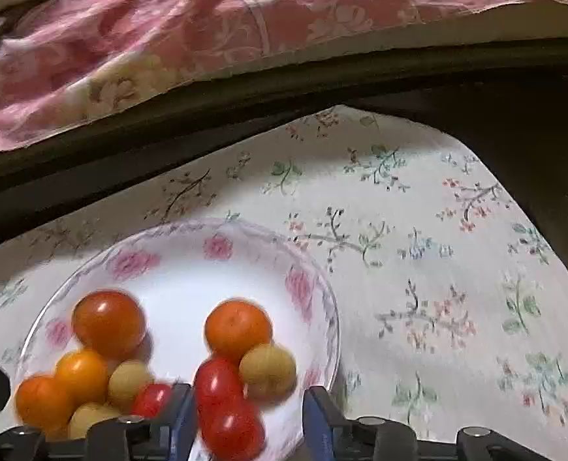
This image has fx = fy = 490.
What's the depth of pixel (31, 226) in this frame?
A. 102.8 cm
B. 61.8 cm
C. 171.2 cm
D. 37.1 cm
D
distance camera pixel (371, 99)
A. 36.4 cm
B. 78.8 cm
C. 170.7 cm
A
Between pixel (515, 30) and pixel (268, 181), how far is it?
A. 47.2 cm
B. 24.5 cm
B
